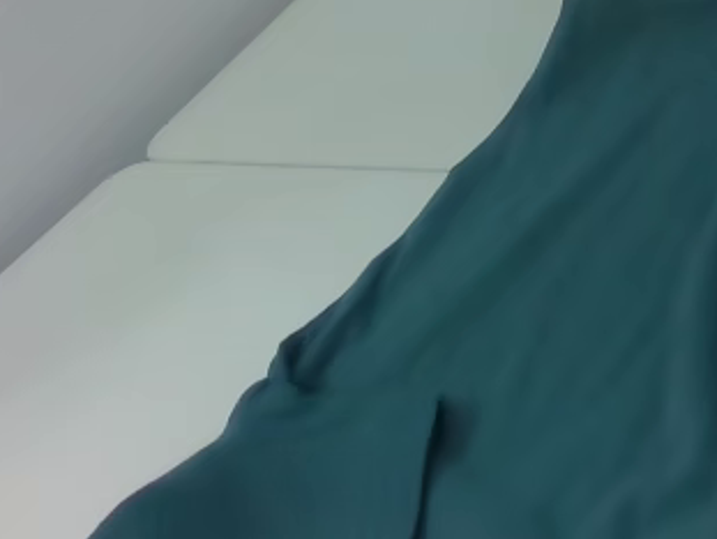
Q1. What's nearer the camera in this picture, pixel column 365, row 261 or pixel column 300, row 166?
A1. pixel column 365, row 261

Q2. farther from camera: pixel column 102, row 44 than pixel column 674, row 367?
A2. yes

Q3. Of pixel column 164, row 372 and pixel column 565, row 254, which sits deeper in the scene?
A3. pixel column 164, row 372

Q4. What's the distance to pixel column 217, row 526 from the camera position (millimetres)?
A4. 481 millimetres

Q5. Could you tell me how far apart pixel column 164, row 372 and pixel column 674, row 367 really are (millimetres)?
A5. 271 millimetres

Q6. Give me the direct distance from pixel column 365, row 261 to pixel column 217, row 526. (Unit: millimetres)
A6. 165 millimetres

